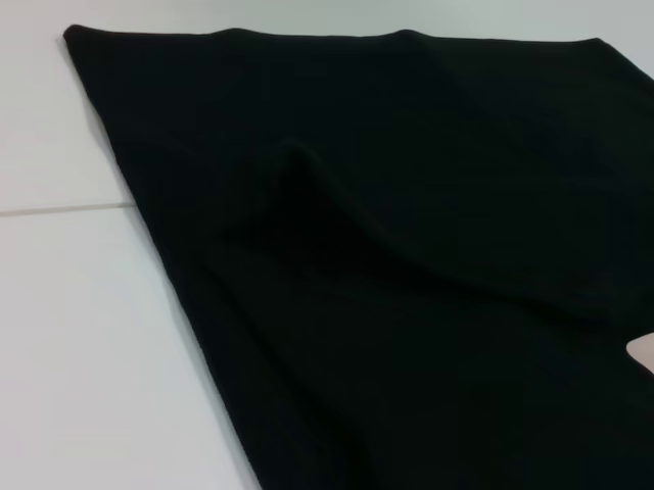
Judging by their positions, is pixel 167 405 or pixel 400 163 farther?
pixel 400 163

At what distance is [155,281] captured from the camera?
0.863ft

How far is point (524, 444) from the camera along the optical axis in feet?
0.757

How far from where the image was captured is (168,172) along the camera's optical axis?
31.4 cm

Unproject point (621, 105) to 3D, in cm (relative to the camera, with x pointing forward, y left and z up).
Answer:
(51.0, -24.4, 11.6)

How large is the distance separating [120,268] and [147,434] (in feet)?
0.266

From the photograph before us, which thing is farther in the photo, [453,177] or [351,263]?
[453,177]

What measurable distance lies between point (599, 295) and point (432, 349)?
0.349 ft

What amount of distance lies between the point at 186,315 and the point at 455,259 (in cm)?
13.3

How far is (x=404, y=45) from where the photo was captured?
0.512 meters

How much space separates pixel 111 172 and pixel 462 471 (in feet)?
0.703

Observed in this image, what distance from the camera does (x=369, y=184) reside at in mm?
346

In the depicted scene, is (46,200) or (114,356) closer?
(114,356)

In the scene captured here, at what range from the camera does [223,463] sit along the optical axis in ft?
0.676

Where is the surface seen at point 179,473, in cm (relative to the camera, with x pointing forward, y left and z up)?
(20.1, 4.5, -7.2)

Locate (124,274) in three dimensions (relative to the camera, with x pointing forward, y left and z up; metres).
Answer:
(0.262, 0.082, -0.011)

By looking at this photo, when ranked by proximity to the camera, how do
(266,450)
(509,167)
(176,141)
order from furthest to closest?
(509,167) > (176,141) > (266,450)

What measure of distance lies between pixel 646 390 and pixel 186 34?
0.358 m

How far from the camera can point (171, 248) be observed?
0.893 feet

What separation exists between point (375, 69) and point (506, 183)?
5.85 inches

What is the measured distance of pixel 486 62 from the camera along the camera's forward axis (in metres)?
0.515

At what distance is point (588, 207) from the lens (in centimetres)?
37.5

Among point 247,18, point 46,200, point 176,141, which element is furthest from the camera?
point 247,18
